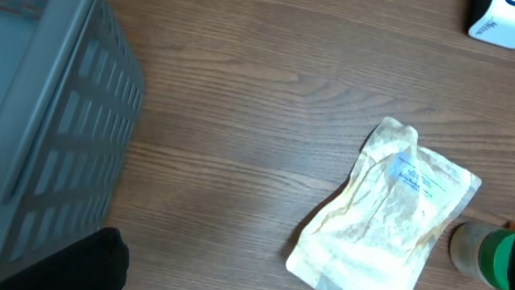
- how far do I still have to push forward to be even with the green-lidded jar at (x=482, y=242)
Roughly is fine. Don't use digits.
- two hundred eighteen millimetres
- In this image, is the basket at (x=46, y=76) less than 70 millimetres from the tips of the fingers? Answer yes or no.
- no
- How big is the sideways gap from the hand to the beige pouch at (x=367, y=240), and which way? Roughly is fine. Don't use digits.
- seventy-seven millimetres to the right
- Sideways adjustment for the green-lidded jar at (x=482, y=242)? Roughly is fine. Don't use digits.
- one hundred ninety-six millimetres to the right
